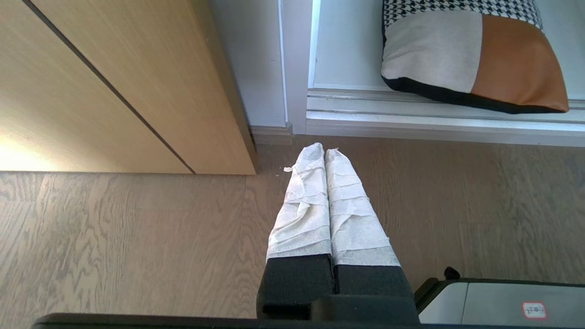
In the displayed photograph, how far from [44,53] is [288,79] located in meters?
0.363

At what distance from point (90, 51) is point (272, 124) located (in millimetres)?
422

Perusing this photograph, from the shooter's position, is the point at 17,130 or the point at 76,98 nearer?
the point at 76,98

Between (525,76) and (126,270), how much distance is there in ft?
3.239

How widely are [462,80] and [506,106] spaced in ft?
0.403

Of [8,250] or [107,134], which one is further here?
[8,250]

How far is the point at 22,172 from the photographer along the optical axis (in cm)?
73.4

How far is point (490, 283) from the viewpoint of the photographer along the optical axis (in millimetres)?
430

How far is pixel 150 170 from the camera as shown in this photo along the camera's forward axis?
0.696 meters

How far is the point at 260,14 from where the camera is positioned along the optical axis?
408 millimetres

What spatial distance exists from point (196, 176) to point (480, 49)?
2.343 ft

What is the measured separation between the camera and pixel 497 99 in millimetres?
654

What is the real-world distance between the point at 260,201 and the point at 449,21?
0.598 meters

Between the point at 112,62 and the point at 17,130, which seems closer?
the point at 112,62

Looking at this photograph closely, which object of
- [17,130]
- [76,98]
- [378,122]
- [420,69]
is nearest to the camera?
[76,98]

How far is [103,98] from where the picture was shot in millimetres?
421

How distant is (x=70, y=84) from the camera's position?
0.393 m

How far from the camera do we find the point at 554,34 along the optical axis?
804 mm

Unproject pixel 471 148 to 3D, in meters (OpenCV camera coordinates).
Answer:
(0.470, -0.057, 0.782)

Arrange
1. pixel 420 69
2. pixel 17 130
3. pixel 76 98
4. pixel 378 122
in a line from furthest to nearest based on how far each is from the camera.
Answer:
pixel 378 122 > pixel 420 69 > pixel 17 130 > pixel 76 98

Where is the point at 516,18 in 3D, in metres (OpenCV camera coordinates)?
(0.505, -0.345, 0.668)

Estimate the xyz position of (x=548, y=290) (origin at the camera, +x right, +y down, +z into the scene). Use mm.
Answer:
(368, 175, 427)

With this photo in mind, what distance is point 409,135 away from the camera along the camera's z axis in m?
0.777
